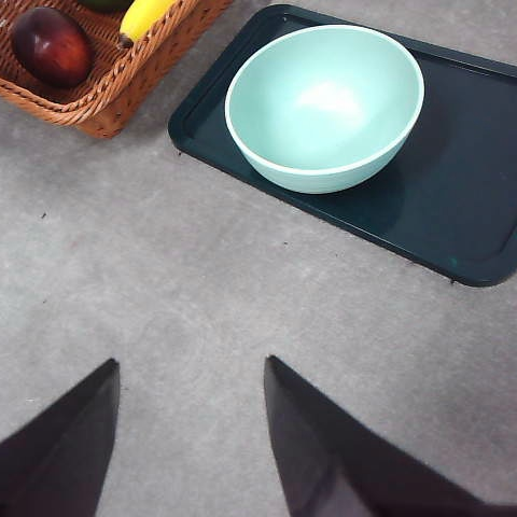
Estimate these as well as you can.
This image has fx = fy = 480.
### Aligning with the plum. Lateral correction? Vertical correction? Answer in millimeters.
left 112 and up 89

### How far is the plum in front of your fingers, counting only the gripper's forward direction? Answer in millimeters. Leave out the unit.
331

